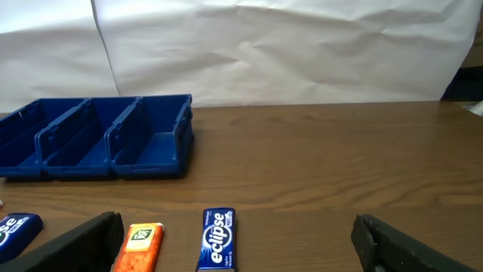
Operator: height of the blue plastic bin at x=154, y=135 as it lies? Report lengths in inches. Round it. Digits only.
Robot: 3
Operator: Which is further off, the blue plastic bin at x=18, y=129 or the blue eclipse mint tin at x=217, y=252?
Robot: blue plastic bin
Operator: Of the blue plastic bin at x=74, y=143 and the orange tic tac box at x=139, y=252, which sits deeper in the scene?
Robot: blue plastic bin
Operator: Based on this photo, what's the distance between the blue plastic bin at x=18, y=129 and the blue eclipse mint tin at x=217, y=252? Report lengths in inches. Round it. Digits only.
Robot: 16
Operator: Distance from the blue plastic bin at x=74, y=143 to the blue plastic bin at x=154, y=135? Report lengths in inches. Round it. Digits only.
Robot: 5
